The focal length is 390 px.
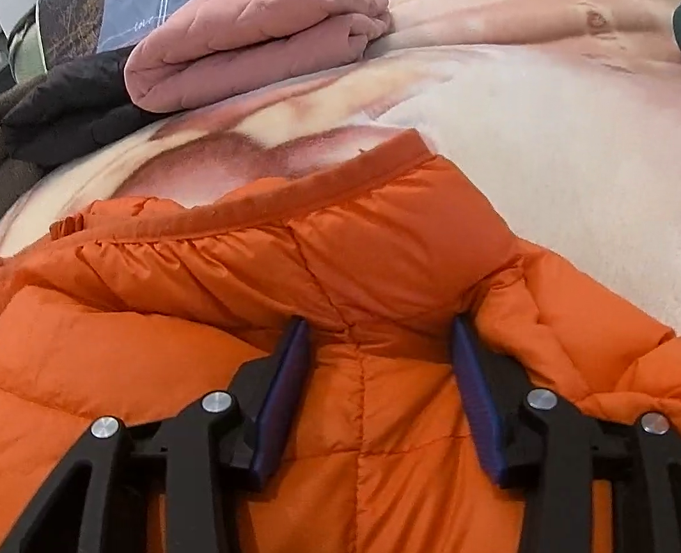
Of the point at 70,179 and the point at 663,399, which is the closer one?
the point at 663,399

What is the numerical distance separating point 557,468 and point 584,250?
8.6 cm

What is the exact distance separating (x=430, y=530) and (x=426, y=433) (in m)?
0.03

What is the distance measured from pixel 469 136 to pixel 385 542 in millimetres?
166

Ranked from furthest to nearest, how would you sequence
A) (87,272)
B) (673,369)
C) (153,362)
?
(87,272) → (153,362) → (673,369)

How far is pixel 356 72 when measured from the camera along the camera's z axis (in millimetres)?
250

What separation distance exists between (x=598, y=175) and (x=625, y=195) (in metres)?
0.01

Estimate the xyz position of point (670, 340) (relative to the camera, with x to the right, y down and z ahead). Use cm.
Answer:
(8.2, 2.0, 7.4)

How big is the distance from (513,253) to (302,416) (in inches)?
2.84

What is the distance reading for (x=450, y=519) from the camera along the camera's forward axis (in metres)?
0.07

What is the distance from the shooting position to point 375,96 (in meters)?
0.21

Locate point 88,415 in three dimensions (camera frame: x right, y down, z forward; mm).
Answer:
(-70, 40, 88)

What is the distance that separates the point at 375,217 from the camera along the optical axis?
0.331 ft

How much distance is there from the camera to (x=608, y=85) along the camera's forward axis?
16.9 cm

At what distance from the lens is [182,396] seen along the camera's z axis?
0.310 ft

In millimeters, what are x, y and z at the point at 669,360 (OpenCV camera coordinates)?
(78, 24, 69)

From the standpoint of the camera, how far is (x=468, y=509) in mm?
68

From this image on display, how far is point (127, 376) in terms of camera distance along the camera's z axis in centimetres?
9.7

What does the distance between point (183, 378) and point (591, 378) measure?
103 mm

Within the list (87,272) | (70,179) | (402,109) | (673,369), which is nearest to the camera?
(673,369)

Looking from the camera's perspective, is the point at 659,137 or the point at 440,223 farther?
the point at 659,137

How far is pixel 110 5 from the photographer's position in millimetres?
781
